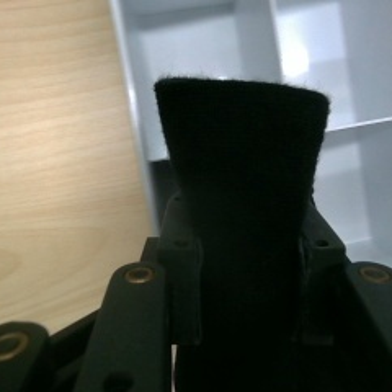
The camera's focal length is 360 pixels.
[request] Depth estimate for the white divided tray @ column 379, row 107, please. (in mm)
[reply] Its depth is about 180 mm.
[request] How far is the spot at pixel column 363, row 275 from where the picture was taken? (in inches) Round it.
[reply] Roughly 3 in.
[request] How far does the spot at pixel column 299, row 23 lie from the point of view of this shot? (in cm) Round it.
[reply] The spot at pixel column 299, row 23 sits about 20 cm away.
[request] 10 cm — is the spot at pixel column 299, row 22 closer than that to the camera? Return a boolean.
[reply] false
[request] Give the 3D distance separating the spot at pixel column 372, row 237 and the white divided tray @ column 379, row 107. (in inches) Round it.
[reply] About 3 in apart.
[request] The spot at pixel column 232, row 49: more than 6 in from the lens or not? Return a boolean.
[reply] true
